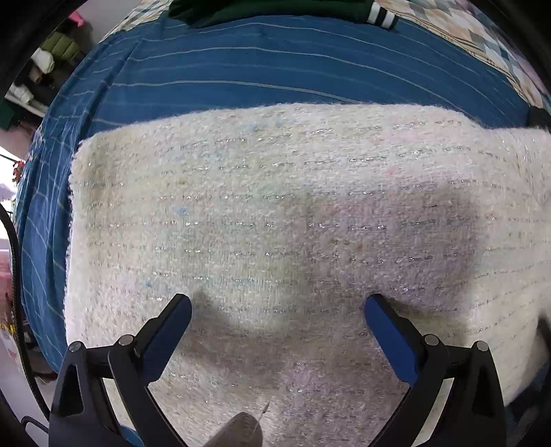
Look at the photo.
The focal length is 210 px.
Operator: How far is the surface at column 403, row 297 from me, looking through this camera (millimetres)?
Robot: Its depth is about 101 mm.
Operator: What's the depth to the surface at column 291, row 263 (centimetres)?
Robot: The camera is 11.1 cm from the surface at column 291, row 263.
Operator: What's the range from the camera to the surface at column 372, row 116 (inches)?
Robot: Somewhere near 4.6 in.
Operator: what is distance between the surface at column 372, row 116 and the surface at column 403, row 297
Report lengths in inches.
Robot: Somewhere around 4.6 in.
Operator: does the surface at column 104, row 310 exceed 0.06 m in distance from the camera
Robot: yes
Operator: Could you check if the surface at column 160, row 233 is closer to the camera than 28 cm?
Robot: yes
